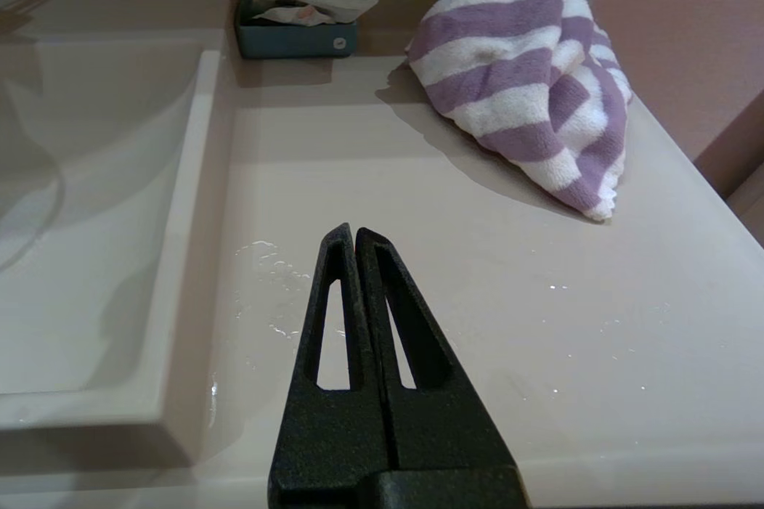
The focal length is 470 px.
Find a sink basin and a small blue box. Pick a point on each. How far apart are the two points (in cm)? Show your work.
Sink basin: pixel (35, 146), depth ≈ 41.1 cm
Small blue box: pixel (268, 38), depth ≈ 42.7 cm
Offset across the image ≈ 22.8 cm
Depth offset = 42.7 - 41.1 = 1.6 cm
Distance = √(offset across the image² + depth offset²) = √(22.8² + 1.6²) = 22.9 cm
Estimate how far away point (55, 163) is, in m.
0.415
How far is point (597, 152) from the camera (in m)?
0.334
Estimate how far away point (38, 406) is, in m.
0.203
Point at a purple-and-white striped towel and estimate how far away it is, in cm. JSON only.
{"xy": [513, 64], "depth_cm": 32.4}
